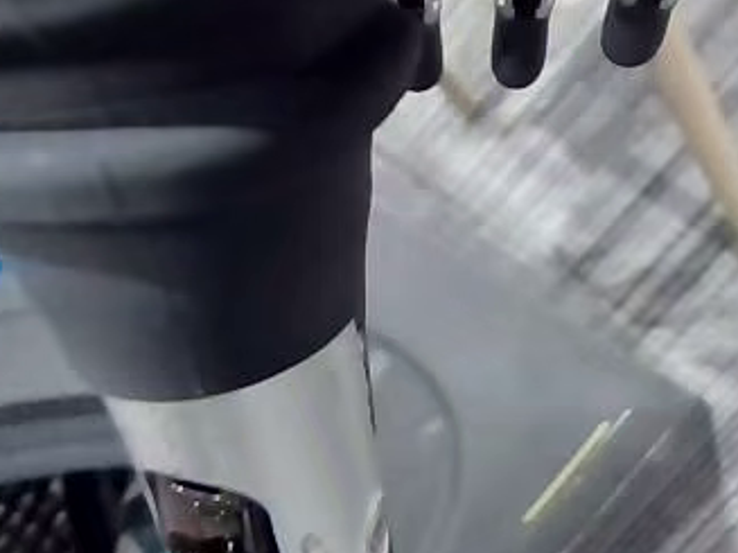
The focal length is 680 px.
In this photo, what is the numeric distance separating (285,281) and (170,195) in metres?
0.013

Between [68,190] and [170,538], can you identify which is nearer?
[68,190]

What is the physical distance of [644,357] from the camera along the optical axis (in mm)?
597

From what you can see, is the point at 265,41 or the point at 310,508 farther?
the point at 310,508

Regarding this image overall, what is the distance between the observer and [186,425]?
6.7 centimetres

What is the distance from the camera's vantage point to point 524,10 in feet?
0.514

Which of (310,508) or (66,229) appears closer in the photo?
(66,229)

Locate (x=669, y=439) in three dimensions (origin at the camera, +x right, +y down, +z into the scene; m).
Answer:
(0.254, 0.136, 0.570)

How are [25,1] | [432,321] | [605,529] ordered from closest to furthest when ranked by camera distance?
[25,1] < [432,321] < [605,529]

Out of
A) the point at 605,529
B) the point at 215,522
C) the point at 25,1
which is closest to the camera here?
the point at 25,1

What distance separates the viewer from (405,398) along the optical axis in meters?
0.323

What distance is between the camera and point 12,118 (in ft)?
0.174

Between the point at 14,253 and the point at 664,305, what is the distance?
2.011 feet

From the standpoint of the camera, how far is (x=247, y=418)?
0.067 meters

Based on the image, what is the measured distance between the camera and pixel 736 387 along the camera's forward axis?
0.545 metres

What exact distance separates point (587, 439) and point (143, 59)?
477 millimetres

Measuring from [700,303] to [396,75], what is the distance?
0.590 metres

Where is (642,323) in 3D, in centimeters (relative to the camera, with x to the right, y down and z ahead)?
(24.8, 4.2, 60.5)

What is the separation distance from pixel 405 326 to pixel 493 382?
84 millimetres

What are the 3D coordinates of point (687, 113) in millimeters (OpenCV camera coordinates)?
(182, -93, 369)

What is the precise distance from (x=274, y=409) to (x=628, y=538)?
0.591m

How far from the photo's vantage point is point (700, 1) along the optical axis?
63.6cm

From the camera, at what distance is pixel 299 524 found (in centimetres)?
7.8
